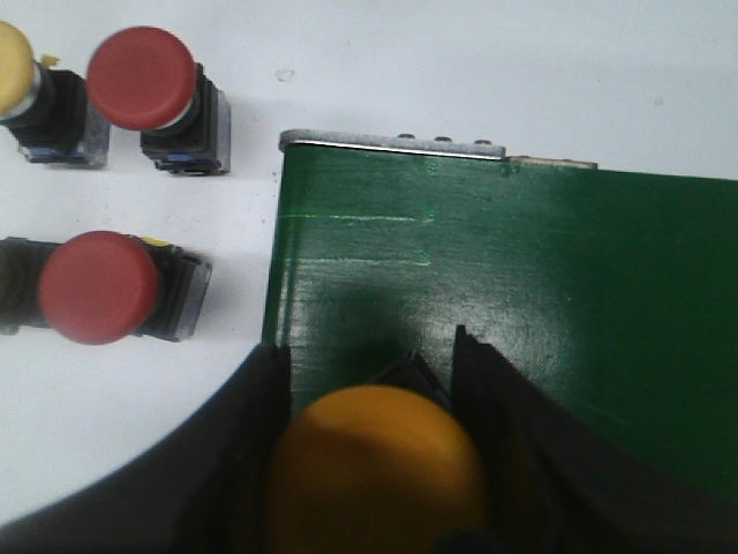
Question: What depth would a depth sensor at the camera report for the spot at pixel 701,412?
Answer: about 18.9 cm

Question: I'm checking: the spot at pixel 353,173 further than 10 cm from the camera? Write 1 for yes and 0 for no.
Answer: 1

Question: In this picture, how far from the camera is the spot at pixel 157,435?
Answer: about 25.6 cm

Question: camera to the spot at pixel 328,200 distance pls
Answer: about 19.8 cm

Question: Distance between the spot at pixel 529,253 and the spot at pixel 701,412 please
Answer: about 7.6 cm

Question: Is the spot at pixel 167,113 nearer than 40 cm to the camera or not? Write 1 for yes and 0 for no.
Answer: 1

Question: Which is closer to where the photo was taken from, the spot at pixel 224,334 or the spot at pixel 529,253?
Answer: the spot at pixel 529,253

